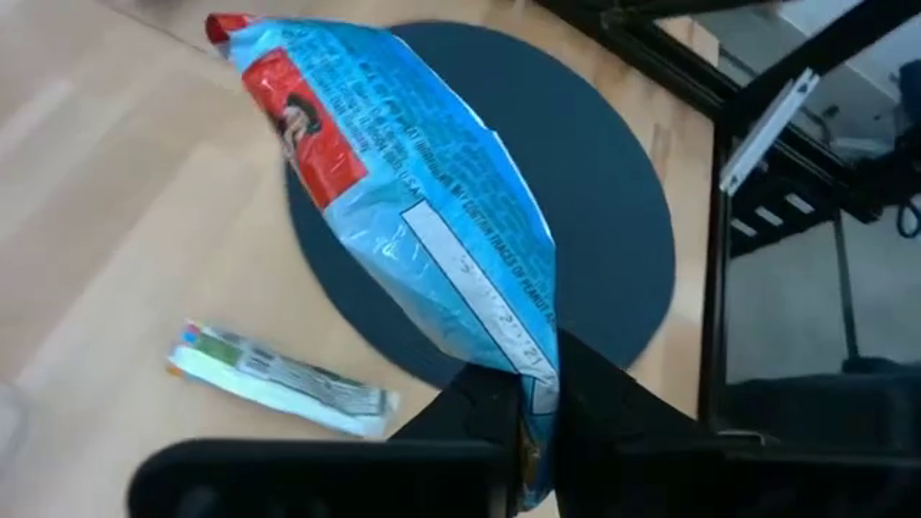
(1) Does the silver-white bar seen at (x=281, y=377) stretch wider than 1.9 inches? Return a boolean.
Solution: false
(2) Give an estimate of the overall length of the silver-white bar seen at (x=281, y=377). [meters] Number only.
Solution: 0.133
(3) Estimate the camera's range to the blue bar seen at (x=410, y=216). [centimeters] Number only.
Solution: 8.1
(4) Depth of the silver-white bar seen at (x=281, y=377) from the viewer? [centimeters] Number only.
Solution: 28.0
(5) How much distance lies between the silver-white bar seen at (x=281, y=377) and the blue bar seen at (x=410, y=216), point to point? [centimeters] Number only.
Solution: 23.7
